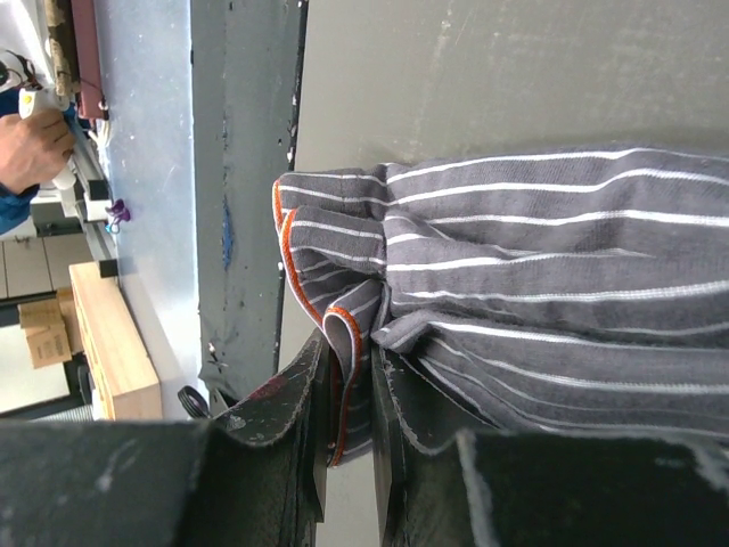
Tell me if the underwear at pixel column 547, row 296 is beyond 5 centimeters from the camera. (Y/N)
Y.
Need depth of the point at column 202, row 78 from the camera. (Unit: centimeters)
Approx. 24.4 centimeters.
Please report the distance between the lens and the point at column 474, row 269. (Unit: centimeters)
Approx. 9.9 centimeters.
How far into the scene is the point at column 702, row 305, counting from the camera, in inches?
Approx. 2.8 inches.
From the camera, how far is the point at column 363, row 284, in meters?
Approx. 0.129 meters.
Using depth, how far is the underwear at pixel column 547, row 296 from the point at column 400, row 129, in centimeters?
Approx. 7.1 centimeters.
